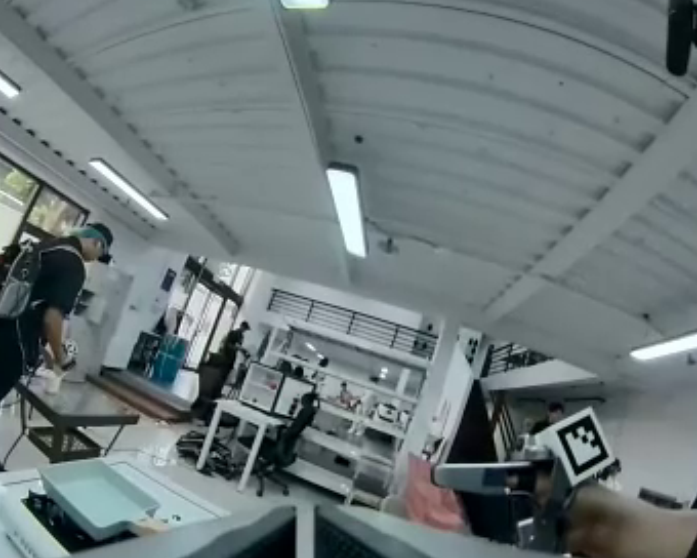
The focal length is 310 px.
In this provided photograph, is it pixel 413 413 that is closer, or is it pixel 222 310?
pixel 413 413

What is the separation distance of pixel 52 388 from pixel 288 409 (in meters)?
2.05

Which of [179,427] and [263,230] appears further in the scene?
[263,230]

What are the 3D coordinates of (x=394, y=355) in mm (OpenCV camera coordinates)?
(595, 945, 3808)

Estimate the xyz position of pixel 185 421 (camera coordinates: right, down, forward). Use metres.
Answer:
(-2.017, 1.705, 3.192)

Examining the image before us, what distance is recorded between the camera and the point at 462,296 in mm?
3887

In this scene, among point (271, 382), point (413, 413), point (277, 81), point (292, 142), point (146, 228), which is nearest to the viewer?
point (277, 81)

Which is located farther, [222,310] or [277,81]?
[222,310]

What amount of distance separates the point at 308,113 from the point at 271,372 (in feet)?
7.35

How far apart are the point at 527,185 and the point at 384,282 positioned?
2.40 metres

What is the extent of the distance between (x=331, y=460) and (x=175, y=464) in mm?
2061

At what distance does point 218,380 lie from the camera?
10.101 feet

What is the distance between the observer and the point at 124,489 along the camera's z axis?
41.2 centimetres

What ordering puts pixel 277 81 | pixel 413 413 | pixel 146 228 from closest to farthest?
1. pixel 277 81
2. pixel 413 413
3. pixel 146 228

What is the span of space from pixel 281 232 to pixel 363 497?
10.540 ft

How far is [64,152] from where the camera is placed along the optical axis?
9.698ft

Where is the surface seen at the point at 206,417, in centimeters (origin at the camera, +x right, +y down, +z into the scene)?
(-156.4, 148.2, 291.5)

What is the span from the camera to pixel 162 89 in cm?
200.1

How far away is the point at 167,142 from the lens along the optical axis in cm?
262.9

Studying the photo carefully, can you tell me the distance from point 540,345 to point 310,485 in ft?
11.25

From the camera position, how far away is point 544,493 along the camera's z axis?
236 millimetres

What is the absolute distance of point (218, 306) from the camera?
14.406ft

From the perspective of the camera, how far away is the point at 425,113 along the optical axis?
182.4cm
